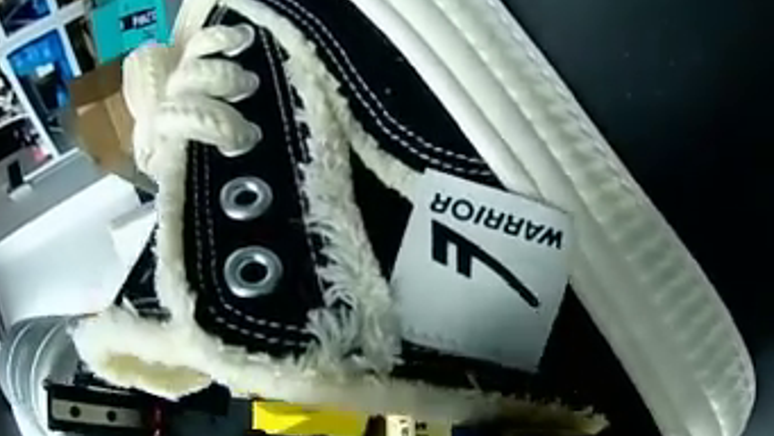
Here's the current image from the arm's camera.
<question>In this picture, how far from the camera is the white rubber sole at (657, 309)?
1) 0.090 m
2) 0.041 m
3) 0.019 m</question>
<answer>1</answer>
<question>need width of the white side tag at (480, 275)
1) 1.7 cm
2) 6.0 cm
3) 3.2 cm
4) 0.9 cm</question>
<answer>3</answer>
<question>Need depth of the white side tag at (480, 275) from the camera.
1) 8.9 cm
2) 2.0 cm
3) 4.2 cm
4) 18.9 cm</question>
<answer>1</answer>
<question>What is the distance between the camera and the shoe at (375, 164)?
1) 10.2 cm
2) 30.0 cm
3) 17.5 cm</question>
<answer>1</answer>
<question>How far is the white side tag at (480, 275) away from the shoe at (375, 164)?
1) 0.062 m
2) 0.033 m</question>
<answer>2</answer>
